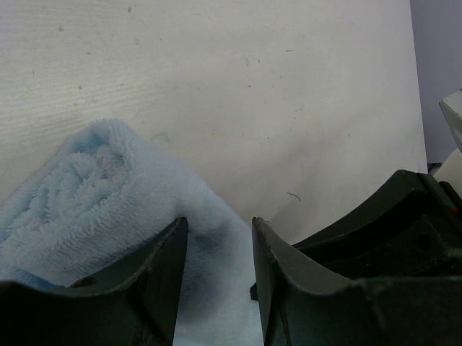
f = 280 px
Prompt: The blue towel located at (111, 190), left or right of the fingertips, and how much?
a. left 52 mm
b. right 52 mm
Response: a.

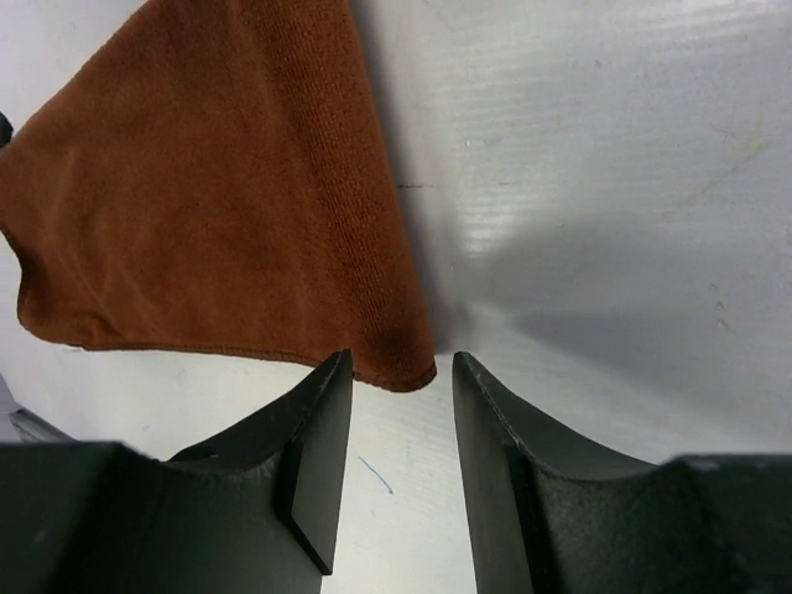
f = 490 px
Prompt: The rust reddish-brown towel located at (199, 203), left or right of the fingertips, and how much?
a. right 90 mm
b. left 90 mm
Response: b.

